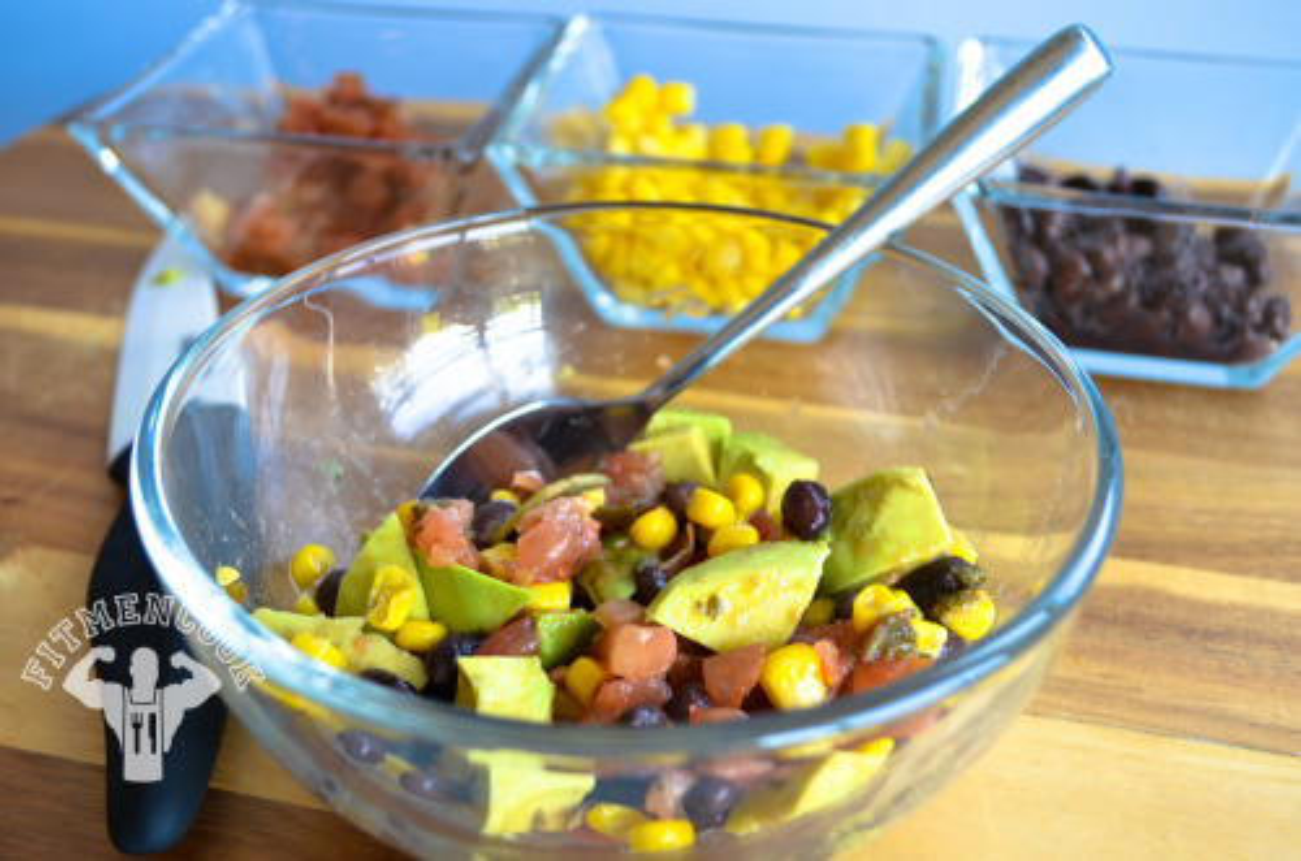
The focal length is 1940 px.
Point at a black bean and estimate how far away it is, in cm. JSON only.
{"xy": [940, 581], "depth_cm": 34.8}
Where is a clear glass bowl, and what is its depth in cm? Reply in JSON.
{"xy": [716, 136], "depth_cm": 51.1}
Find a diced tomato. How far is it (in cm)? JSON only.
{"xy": [883, 672], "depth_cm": 32.3}
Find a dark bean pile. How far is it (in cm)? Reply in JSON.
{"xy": [1143, 279], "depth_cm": 45.4}
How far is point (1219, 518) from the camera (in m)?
0.418
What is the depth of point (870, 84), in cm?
55.7
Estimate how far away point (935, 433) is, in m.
0.398
